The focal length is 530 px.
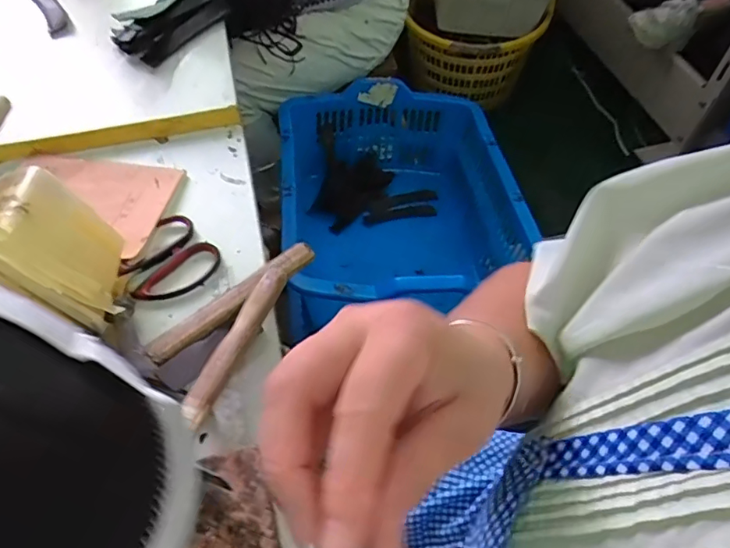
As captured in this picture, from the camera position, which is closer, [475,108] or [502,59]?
[475,108]

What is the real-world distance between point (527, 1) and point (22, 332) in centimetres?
163.6

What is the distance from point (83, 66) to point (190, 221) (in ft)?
0.983

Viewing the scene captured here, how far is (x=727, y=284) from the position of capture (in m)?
0.230

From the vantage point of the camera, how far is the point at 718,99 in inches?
47.22

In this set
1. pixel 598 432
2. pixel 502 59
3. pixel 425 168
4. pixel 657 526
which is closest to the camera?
pixel 657 526

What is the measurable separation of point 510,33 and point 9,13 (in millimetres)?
1417

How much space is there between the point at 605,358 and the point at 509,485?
9.1cm

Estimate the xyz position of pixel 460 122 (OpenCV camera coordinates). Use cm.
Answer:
(19.5, -31.2, 108.7)

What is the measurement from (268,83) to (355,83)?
0.564ft

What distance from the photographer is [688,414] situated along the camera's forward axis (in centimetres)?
23.0

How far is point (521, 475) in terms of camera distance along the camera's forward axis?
0.301 meters

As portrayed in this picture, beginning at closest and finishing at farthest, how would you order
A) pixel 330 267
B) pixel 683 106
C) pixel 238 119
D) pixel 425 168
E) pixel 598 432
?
pixel 598 432
pixel 238 119
pixel 330 267
pixel 425 168
pixel 683 106

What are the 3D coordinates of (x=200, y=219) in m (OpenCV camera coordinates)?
(-0.185, -0.061, 0.592)

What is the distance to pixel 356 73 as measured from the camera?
3.719 ft

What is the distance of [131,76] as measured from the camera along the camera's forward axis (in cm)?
68.5

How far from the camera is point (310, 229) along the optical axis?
1002mm

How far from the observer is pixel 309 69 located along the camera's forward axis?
1.054 m

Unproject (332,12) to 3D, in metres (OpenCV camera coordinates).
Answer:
(-0.064, -0.512, 1.028)

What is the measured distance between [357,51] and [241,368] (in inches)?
31.92

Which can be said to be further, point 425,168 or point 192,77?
point 425,168

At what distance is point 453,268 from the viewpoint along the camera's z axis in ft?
3.343

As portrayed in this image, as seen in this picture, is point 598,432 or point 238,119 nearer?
point 598,432
